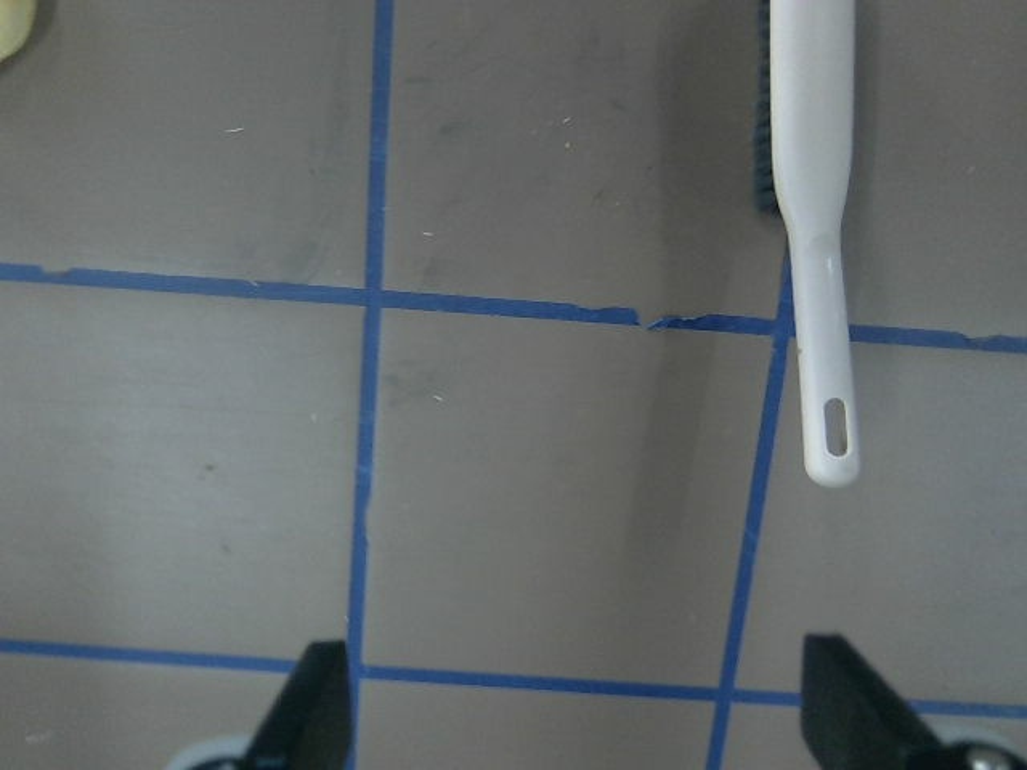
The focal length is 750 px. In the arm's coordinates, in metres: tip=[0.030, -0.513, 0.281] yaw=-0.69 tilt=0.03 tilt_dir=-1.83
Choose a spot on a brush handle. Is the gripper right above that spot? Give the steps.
Brush handle: at (811, 31)
Going straight down, the gripper lands at: (535, 422)
Error right in the image ≈ 0.132 m
Error up in the image ≈ 0.197 m
Image right, in the arm's axes = (cos(yaw), sin(yaw)) = (cos(-0.69), sin(-0.69)) = (0.771, -0.637)
Image up, in the arm's axes = (-sin(yaw), cos(yaw)) = (0.637, 0.771)
Move = error right × image right + error up × image up = 0.132 × (0.771, -0.637) + 0.197 × (0.637, 0.771) = (0.227, 0.068) m
Target = tip + move = (0.030, -0.513) + (0.227, 0.068) = (0.257, -0.445) m
Length of the move = √(0.227² + 0.068²) = 0.237 m
Lined up (within 0.02 m)? 0.237 ≥ 0.02, so no
